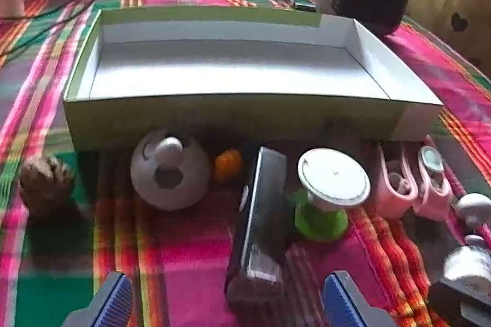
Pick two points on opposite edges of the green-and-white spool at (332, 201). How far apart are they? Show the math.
Real size ≈ 4.3 cm
Endpoints: (329, 241), (336, 150)
Apparent size = sqrt((336 - 329)^2 + (241 - 150)^2) = 91 px
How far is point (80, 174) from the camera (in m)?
0.17
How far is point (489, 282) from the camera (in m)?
0.12
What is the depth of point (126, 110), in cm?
16.2
